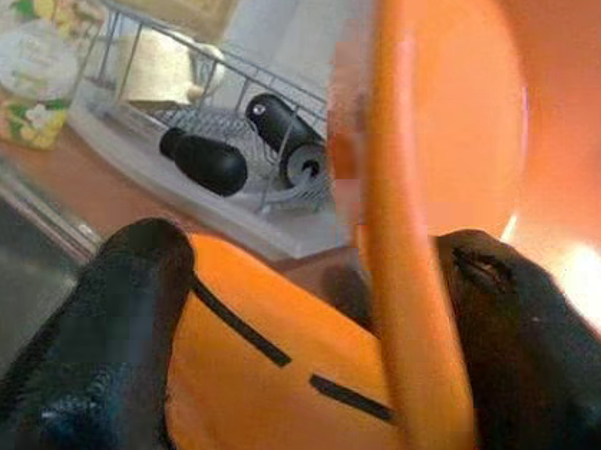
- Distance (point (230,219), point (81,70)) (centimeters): 16.7
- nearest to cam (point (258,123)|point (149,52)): point (149,52)
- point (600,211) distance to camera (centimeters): 17.1
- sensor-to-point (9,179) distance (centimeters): 35.9
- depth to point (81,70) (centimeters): 43.4
